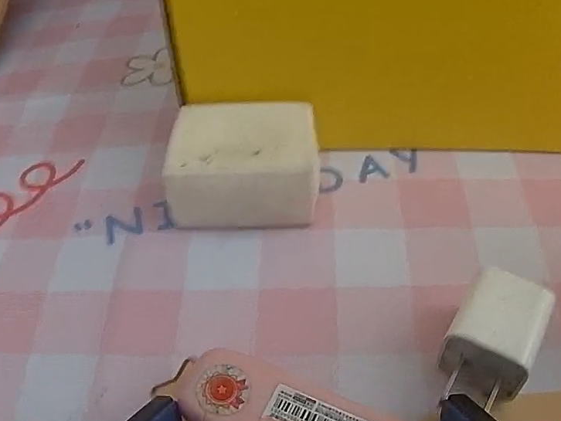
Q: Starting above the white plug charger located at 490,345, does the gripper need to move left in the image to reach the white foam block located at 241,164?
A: yes
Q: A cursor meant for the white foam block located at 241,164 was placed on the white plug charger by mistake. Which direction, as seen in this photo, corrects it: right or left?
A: left
